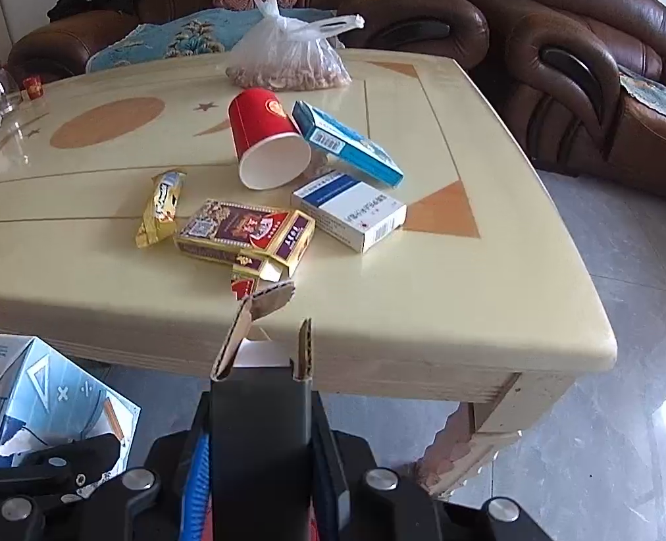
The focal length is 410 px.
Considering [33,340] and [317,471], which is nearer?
[317,471]

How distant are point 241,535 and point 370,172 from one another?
1.128ft

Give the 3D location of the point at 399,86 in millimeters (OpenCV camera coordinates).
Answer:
(123, -314, 641)

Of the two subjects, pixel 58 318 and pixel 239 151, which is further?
pixel 239 151

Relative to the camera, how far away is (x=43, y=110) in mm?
664

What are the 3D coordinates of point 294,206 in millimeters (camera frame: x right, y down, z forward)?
(-34, -58, 364)

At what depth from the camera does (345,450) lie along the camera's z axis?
3.55 inches

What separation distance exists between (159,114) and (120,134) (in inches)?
2.95

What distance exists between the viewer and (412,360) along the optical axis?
28.2 cm

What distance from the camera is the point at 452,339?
0.913 feet

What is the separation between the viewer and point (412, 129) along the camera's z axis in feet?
1.68

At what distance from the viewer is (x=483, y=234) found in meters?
0.36

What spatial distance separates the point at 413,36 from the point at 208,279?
116.0cm

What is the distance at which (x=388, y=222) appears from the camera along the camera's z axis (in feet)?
1.11

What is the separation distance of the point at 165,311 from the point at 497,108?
1.42 metres

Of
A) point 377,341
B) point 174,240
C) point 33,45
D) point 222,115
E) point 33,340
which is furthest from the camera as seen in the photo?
point 33,45

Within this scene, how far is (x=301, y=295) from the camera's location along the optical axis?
300 mm

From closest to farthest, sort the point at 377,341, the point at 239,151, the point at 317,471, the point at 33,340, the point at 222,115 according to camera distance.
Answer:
1. the point at 317,471
2. the point at 33,340
3. the point at 377,341
4. the point at 239,151
5. the point at 222,115

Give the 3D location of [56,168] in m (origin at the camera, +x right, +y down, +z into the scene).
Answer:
(-0.378, -0.154, 0.458)

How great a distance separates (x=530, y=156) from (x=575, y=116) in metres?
0.25

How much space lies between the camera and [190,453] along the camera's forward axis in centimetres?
8.0

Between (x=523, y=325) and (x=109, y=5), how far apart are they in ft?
6.58
